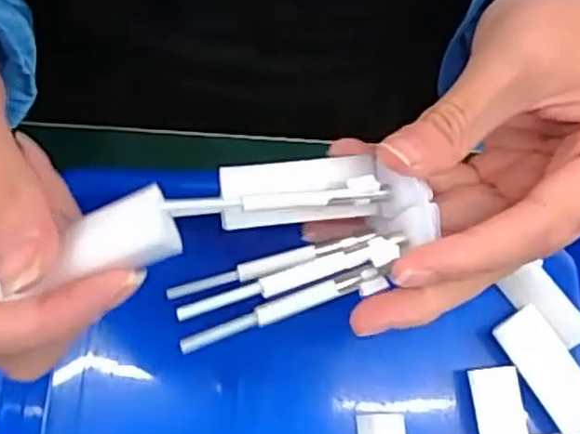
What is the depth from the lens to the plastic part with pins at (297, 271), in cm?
21.2
